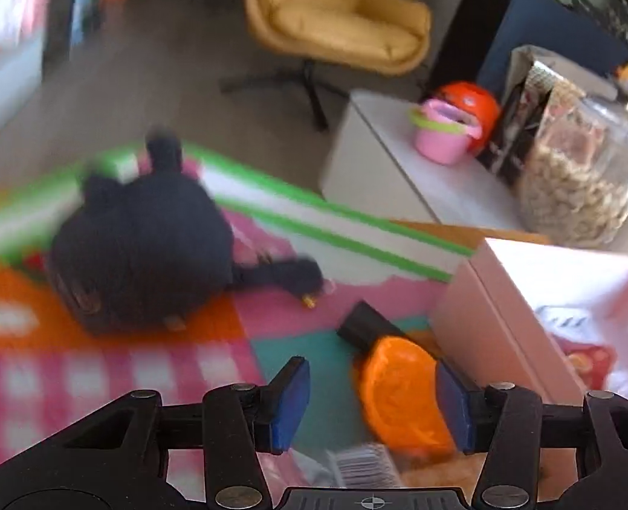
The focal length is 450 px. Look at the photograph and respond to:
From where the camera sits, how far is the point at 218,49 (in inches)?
91.81

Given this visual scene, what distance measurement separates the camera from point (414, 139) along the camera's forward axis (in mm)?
865

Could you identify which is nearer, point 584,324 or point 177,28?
point 584,324

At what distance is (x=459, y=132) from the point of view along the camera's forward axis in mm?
748

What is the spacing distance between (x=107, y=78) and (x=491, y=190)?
5.491 feet

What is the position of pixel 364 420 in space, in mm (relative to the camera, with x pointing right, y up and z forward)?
(22, -76, 198)

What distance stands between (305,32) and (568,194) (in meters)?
1.173

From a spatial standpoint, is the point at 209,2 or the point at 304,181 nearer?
the point at 304,181

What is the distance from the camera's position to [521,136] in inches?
30.32

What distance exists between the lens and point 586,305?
0.288 metres

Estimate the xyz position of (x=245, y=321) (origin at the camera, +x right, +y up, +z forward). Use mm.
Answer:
(-35, -33, 227)

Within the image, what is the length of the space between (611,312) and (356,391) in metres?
0.242

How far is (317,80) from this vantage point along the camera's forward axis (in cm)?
206.2

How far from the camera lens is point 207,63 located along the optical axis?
83.44 inches

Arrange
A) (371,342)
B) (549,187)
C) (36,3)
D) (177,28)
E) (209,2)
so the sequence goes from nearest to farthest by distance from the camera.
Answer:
(371,342) → (549,187) → (36,3) → (177,28) → (209,2)

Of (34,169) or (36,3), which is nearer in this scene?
(34,169)

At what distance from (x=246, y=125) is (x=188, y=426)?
1659 mm

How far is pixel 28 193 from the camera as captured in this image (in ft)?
0.817

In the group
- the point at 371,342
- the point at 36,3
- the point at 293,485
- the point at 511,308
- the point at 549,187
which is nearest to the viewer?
the point at 293,485

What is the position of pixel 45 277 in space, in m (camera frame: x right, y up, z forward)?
(-0.140, -0.011, 0.205)

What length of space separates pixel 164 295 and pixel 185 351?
3.4cm

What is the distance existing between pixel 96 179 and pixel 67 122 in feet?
4.853

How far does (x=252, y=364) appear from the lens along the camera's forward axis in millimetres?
207
